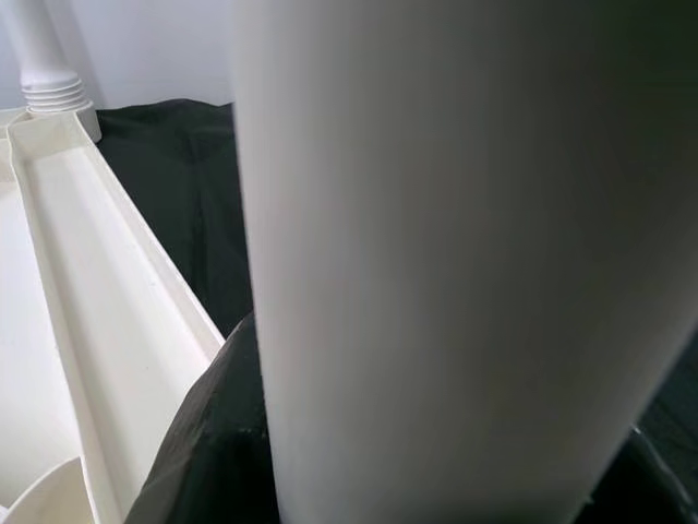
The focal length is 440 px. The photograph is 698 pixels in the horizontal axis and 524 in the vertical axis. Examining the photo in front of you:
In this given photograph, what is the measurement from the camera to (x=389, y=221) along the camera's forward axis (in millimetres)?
44

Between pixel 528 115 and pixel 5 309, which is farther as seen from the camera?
pixel 5 309

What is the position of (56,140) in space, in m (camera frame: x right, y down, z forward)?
(-0.270, -0.108, 0.405)

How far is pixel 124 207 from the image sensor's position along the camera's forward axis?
1.008 ft

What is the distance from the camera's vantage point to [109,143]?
0.431 meters

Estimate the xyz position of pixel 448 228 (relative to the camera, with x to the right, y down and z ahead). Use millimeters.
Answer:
(10, -3, 42)

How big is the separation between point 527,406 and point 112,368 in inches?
7.44

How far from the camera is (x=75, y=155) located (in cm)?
40.3

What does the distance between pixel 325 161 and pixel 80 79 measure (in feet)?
1.510

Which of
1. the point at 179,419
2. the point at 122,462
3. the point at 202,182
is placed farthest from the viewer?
the point at 202,182

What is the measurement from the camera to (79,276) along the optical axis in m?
0.254

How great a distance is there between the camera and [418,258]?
0.044 metres

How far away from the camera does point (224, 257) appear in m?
0.298

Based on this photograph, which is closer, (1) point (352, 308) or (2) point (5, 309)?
(1) point (352, 308)

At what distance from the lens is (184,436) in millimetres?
59

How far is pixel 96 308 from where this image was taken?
228 millimetres

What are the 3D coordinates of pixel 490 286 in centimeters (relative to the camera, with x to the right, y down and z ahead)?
(1.5, 0.3, 4.5)

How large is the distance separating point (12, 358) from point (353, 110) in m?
0.231

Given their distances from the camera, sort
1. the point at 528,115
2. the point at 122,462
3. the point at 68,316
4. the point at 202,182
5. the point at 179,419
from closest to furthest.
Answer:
the point at 528,115
the point at 179,419
the point at 122,462
the point at 68,316
the point at 202,182

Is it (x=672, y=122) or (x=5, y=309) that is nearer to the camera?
(x=672, y=122)

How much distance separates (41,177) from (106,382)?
0.265 meters

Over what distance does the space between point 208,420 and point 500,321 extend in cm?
4.0
